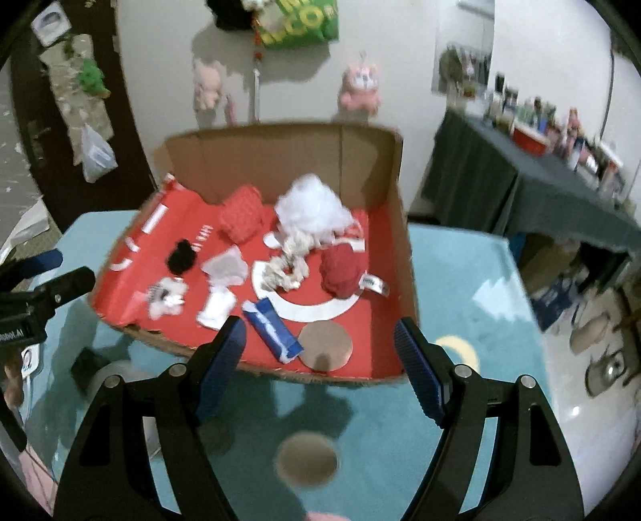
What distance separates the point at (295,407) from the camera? about 19 centimetres
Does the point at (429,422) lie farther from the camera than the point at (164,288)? no
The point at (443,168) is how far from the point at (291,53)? about 87 centimetres
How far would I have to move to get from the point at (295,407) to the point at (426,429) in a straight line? about 12 centimetres
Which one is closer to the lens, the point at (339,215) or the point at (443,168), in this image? the point at (339,215)
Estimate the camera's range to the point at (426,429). about 17 centimetres
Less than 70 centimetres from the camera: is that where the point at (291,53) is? no
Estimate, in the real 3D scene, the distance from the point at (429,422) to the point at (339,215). about 25 centimetres
